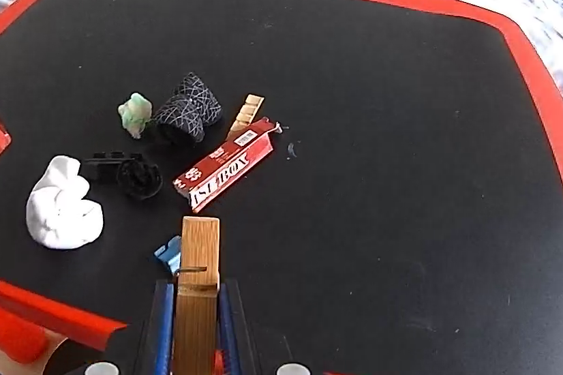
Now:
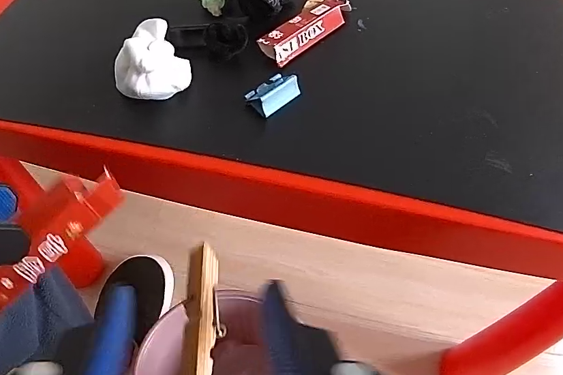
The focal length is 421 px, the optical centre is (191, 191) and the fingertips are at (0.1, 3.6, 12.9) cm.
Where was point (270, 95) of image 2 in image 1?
[182, 251]
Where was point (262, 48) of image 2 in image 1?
[178, 190]
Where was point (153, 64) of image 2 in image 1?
[57, 224]
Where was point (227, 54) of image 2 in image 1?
[141, 197]
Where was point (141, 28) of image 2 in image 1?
[53, 165]
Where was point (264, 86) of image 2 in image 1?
[177, 240]
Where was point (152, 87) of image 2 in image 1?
[60, 241]
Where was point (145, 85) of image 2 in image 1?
[53, 238]
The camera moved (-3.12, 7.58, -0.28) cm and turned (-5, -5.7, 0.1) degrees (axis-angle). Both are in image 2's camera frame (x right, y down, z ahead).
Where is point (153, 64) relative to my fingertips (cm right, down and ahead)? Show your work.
Match in image 1: (57, 224)
Lens distortion: small
Without the rotation = (57, 224) rotated by (5, 5.7, -0.1) degrees = (102, 187)
Shift in y = 187 - 64 = 123 px
Pixels from centre = 187 - 191 = -4 px
Depth = (focal length * move down - pixels from centre * move ahead) / shift = (421 * 7.58 - (-4) * (-0.28)) / 123 = (3191.18 - 1.12) / 123 = 3190.06 / 123 = 25.9 cm
Right of the camera ~ -2.4 cm
Down from the camera ~ -8.1 cm
From the fingertips = (right, down, depth) - fingertips = (-2.4, -8.1, 25.9) - (0.1, 3.6, 12.9) = (-2.5, -11.7, 13.0) cm
Between the fingers? no
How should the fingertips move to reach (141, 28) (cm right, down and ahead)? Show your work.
Match in image 1: (53, 165)
Lens distortion: too large to triangulate
Estimated depth ~ 28.9 cm
Right of the camera ~ -3.6 cm
Down from the camera ~ -11.9 cm
From the fingertips = (right, down, depth) - fingertips = (-3.6, -11.9, 28.9) - (0.1, 3.6, 12.9) = (-3.7, -15.5, 16.0) cm
Between the fingers? no
